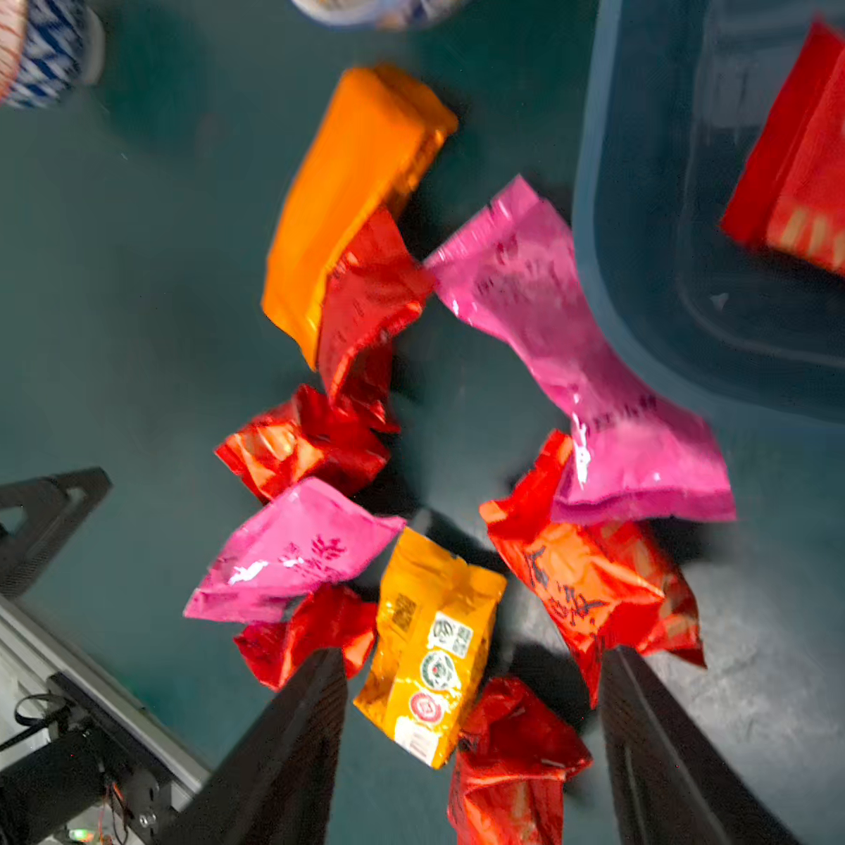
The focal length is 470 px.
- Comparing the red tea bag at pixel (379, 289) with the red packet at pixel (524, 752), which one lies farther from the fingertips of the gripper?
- The red tea bag.
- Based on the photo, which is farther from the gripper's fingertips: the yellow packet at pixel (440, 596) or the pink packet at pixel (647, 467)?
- The yellow packet.
